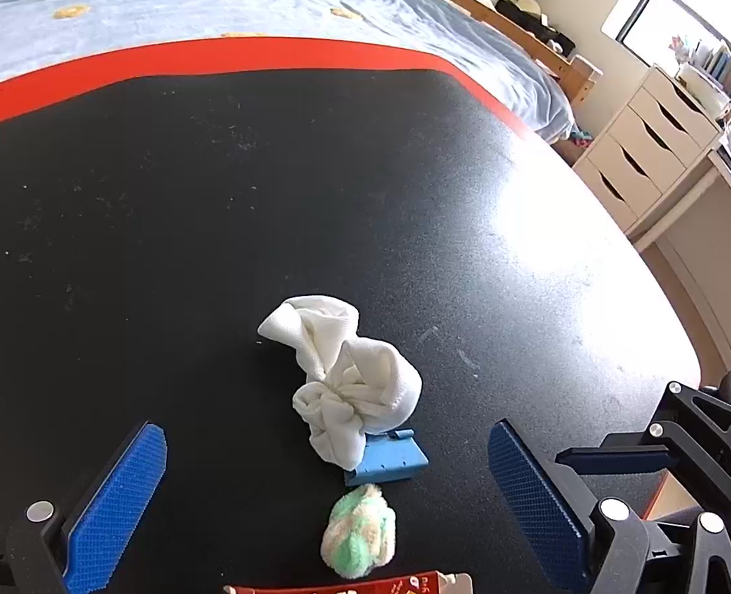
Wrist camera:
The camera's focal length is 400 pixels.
camera depth of the green-and-cream fluffy wad near (x=358, y=531)	122 mm.
the crumpled white cloth near (x=345, y=380) distance from the small blue box near (x=387, y=458)	41 mm.
more remote of the bed near (x=126, y=6) and the small blue box near (x=387, y=458)	The bed.
more remote of the point at (x=408, y=377) and the black table near (x=61, y=265)	The black table near (x=61, y=265).
viewer distance to the point at (x=456, y=592)	128 mm.
estimated depth of the crumpled white cloth near (x=345, y=380)	132 mm.
camera range to the point at (x=593, y=159)	1305 mm.
